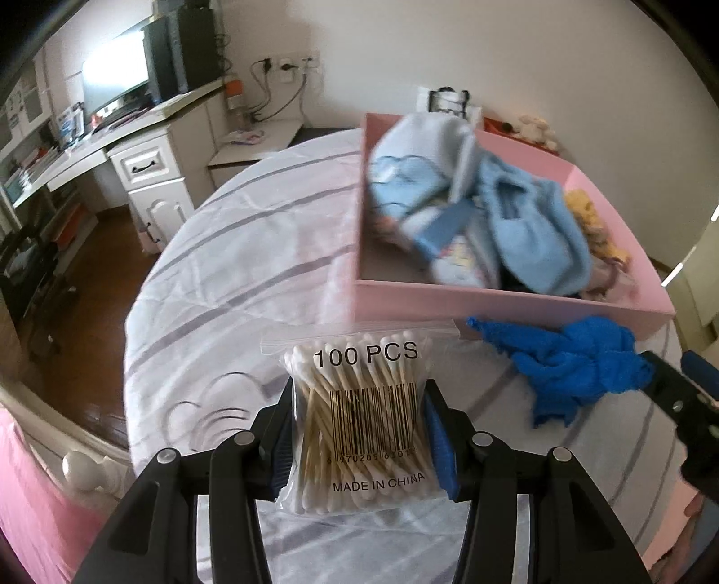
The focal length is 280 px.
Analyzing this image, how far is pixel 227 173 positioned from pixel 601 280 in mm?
1516

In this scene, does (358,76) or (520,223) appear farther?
(358,76)

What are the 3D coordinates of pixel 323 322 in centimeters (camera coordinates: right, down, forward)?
(-2.7, 0.2, 18.9)

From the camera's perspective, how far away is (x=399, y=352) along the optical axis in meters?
0.112

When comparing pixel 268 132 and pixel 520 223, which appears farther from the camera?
pixel 268 132

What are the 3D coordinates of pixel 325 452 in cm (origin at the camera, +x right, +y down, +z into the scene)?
(-1.5, 5.1, 10.0)

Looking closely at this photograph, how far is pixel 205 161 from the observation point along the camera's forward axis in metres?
1.113

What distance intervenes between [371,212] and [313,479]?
7.16 inches

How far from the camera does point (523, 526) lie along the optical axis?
0.112 meters

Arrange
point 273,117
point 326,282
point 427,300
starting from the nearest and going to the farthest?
point 427,300 → point 326,282 → point 273,117

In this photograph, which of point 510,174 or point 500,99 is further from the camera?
point 500,99

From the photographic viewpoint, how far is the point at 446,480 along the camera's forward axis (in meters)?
0.074

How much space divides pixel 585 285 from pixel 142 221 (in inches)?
69.08

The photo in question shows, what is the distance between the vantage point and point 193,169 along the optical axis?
1036 millimetres

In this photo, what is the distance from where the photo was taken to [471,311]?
16.4 cm

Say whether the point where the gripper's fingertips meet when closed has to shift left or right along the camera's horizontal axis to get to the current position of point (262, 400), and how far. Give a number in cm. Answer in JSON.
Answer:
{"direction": "left", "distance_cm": 6.1}

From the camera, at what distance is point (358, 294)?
6.02 inches

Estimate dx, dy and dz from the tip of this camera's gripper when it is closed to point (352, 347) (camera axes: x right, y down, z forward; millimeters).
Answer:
(-4, -24, -20)

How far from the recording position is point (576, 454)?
5.64 inches

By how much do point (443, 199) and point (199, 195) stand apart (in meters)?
1.394

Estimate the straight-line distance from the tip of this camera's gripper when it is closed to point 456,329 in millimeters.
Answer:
81

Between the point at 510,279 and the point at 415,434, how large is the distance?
0.139 meters

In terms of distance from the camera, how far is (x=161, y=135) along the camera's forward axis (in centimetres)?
77.2

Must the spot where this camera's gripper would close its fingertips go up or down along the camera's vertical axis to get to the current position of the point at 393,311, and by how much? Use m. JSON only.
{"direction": "up", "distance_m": 0.039}

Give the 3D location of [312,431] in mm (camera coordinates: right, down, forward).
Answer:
(-20, 43, 103)

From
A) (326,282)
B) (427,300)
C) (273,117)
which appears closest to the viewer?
(427,300)

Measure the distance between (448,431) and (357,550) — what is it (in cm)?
9.9
